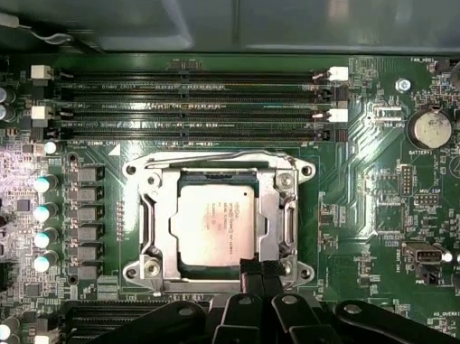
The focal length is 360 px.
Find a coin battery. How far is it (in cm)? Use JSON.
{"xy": [428, 128], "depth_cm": 18.7}
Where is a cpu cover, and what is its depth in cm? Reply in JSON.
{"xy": [160, 222], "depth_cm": 18.6}
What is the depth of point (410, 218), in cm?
19.4
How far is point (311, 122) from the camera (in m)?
0.19
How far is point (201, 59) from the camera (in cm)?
19.1
